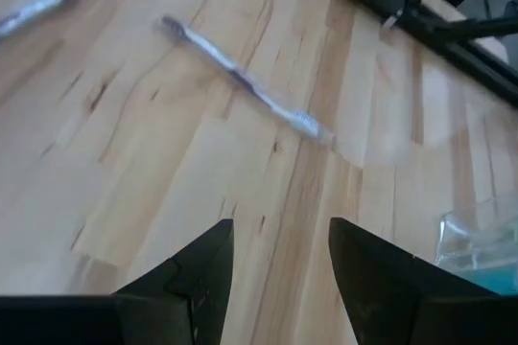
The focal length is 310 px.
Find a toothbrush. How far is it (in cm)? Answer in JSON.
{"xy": [303, 123], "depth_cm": 31.7}
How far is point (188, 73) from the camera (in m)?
0.29
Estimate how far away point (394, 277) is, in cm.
6.6
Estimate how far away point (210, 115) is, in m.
0.28
